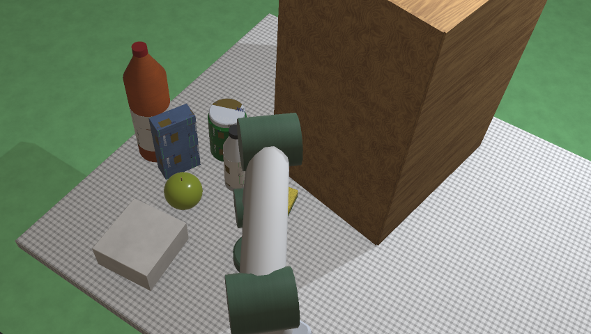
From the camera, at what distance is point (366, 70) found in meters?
1.01

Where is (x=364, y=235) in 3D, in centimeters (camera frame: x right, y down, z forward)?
(14.9, 14.9, 131.5)

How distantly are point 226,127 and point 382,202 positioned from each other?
0.38 metres

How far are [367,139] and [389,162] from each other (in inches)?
2.27

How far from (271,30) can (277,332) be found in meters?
1.16

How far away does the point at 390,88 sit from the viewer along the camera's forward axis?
0.99 m

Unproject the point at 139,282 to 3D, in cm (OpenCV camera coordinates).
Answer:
(-30.9, 23.0, 120.2)

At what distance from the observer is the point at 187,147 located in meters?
1.34

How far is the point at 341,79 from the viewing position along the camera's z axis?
1068 millimetres

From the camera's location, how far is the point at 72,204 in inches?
52.10

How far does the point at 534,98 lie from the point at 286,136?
2285 mm

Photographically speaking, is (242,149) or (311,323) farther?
(311,323)

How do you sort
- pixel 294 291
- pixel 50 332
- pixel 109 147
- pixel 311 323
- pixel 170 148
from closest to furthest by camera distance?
pixel 294 291
pixel 311 323
pixel 170 148
pixel 50 332
pixel 109 147

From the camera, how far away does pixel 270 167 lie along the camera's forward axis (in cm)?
76.8

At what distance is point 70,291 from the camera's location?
205.2 cm

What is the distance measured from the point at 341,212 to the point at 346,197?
0.06 m

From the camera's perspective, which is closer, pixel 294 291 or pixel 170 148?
pixel 294 291

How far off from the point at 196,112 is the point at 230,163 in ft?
0.91

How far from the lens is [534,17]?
1162 mm

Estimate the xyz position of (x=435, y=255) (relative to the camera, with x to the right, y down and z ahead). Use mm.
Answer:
(299, 189, 1298)

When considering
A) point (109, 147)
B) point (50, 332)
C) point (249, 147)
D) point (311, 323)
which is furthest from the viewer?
point (109, 147)

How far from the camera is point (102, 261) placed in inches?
47.73
